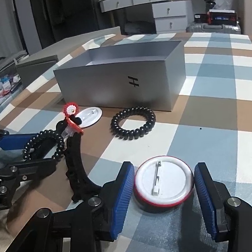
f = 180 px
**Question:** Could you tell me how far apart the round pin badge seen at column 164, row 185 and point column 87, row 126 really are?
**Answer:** Approximately 5.5 inches

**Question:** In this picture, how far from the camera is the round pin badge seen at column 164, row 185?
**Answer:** Approximately 4.6 inches

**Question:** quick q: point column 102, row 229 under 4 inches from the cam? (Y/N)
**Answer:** Y

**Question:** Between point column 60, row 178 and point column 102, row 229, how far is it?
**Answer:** Approximately 4.7 inches

